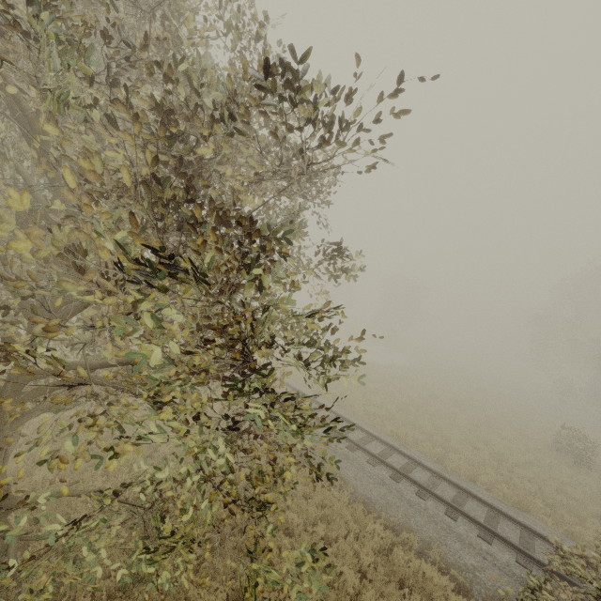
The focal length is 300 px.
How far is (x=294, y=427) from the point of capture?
2.39 metres

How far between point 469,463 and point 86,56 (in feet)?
61.4

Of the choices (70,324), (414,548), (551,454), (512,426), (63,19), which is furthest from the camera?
(512,426)

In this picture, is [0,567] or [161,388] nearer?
[161,388]

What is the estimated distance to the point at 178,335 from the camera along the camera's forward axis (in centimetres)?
218

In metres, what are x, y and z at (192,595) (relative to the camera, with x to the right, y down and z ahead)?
(-2.18, 6.00, 6.11)

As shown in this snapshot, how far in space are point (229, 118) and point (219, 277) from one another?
1415 mm

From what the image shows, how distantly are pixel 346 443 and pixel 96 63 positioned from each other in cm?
1367

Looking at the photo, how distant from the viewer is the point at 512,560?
868 centimetres

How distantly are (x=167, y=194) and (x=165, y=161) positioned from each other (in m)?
0.64

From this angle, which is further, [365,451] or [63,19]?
[365,451]

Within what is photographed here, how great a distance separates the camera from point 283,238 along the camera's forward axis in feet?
9.36

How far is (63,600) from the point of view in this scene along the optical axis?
5191 millimetres

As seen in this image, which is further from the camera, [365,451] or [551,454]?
[551,454]

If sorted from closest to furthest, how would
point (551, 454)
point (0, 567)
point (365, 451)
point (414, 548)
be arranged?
1. point (0, 567)
2. point (414, 548)
3. point (365, 451)
4. point (551, 454)

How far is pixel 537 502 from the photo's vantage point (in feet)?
40.9

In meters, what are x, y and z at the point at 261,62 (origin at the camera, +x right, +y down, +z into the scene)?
(-0.30, -1.84, 2.32)

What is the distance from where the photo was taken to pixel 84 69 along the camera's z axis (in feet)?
6.81

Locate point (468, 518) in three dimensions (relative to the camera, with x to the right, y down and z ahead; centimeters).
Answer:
(550, 716, 986)

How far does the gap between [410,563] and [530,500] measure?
26.2ft

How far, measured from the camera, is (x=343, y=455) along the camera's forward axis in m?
12.0
